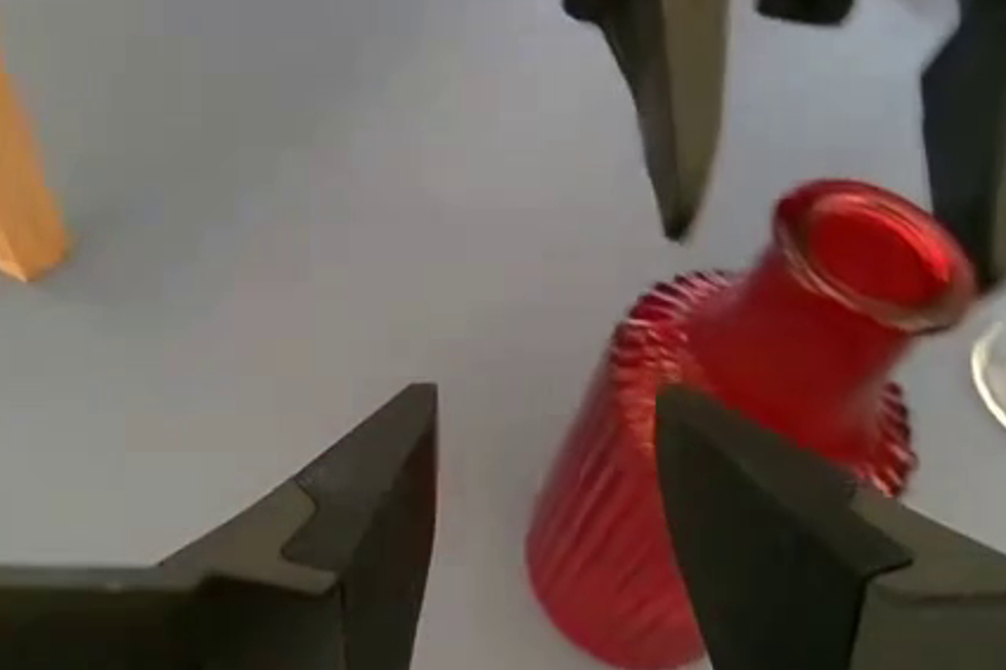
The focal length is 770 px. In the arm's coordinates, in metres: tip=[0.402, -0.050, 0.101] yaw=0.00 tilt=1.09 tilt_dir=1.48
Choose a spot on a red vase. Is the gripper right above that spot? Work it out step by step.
Red vase: at (784, 339)
Spot straight below the gripper: (445, 644)
Error right in the picture ≈ 0.034 m
Error up in the picture ≈ 0.010 m
Picture right, in the arm's axes = (cos(yaw), sin(yaw)) = (cos(0.00), sin(0.00)) = (1.000, 0.000)
Picture up, in the arm's axes = (-sin(yaw), cos(yaw)) = (0.000, 1.000)
Move = error right × picture right + error up × picture up = 0.034 × (1.000, 0.000) + 0.010 × (0.000, 1.000) = (0.034, 0.010) m
Target = tip + move = (0.402, -0.050) + (0.034, 0.010) = (0.436, -0.040) m
Distance to move = √(0.034² + 0.010²) = 0.035 m
Lined up (within 0.02 m)? 0.035 ≥ 0.02, so no
